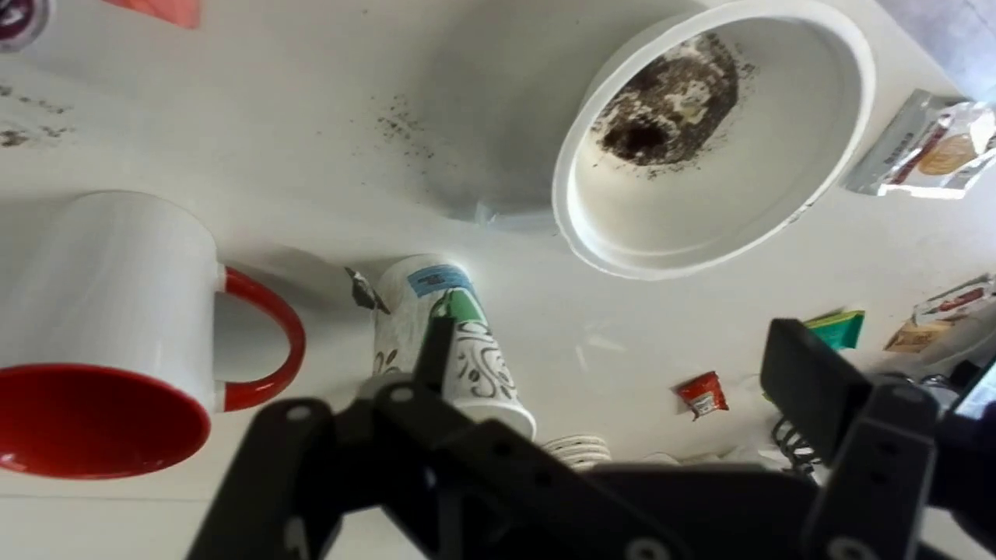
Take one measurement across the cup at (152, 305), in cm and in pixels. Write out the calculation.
Actual span ≈ 12.8 cm
Opposite edges: (152, 197), (152, 470)
Span in pixels = 470 − 197 = 273 px
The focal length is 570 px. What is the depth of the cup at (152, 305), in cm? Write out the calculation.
Distance = focal length × actual span ÷ span in pixels = 570 × 12.8 ÷ 273 = 26.7 cm
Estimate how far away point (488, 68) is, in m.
0.264
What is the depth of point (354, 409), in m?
0.119
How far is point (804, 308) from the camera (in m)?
0.476
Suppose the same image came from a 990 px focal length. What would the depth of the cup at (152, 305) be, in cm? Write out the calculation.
Distance = focal length × actual span ÷ span in pixels = 990 × 12.8 ÷ 273 = 46.4 cm
